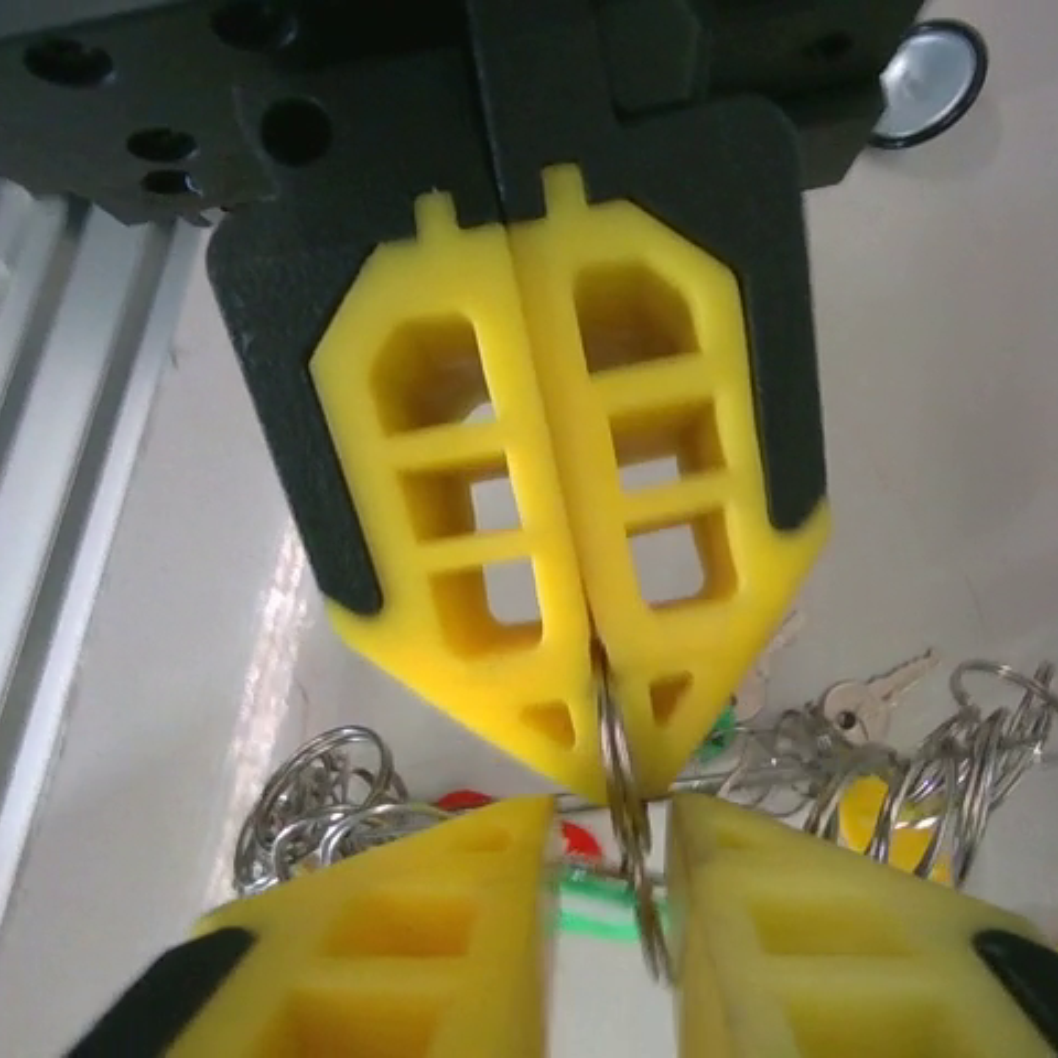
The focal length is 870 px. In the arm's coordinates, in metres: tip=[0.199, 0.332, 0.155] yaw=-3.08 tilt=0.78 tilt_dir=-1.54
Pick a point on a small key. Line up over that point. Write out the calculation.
Small key: pixel (858, 704)
Where the gripper would land: (614, 838)
Gap right in the image ≈ 0.073 m
Gap up in the image ≈ 0.031 m
Image right, in the arm's axes = (cos(yaw), sin(yaw)) = (cos(-3.08), sin(-3.08)) = (-0.998, -0.062)
Image up, in the arm's axes = (-sin(yaw), cos(yaw)) = (0.062, -0.998)
Move = gap right * image right + gap up * image up = 0.073 * (-0.998, -0.062) + 0.031 * (0.062, -0.998) = (-0.071, -0.035) m
New position = tip + move = (0.199, 0.332) + (-0.071, -0.035) = (0.128, 0.297) m
Distance to move = sqrt((-0.071)^2 + (-0.035)^2) = 0.079 m
Lined up already (within 0.02 m)? 0.079 >= 0.02, so no
